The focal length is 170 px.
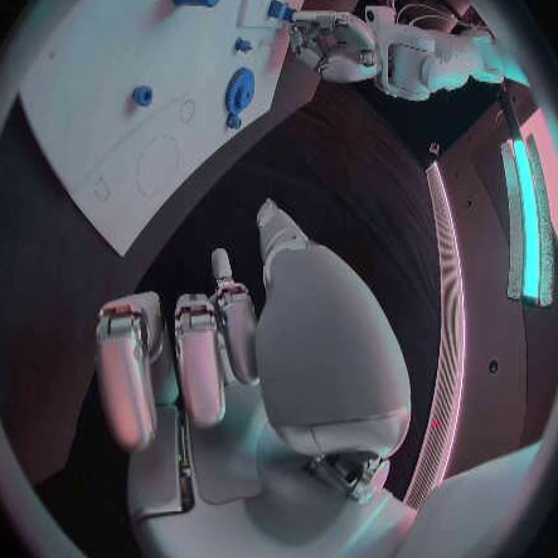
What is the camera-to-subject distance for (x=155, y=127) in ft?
0.381

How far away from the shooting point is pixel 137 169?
12.5 centimetres

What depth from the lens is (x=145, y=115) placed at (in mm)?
95

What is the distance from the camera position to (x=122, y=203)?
127 millimetres

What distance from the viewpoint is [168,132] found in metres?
0.136
